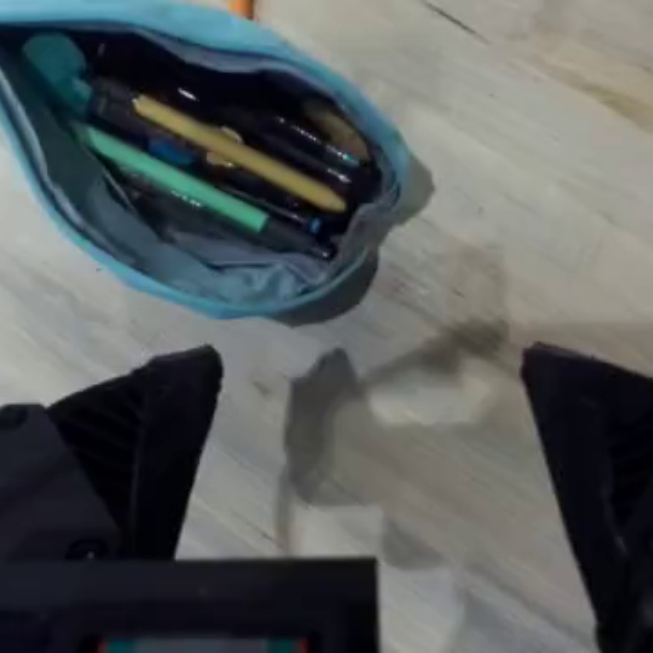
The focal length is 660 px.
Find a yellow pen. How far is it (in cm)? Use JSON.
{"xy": [233, 155], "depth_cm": 31.5}
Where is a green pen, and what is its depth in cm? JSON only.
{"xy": [171, 178], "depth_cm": 31.4}
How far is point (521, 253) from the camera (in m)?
0.328
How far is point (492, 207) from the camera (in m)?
0.330
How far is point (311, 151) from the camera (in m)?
0.318
